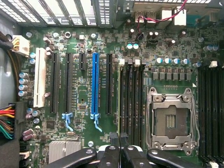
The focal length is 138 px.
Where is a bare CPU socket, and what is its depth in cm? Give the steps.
Location: (171, 119)
Opposite edges: (171, 149), (173, 93)
Size in pixels = √((173 − 171)² + (149 − 93)²) = 56 px
Physical size ≈ 8.4 cm
Distance from the camera = focal length × physical size / size in pixels = 138 × 8.4 / 56 = 20.7 cm
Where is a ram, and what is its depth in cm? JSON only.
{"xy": [118, 98], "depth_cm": 20.4}
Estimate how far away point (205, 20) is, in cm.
20.6
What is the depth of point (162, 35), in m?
0.217
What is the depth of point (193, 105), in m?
0.211
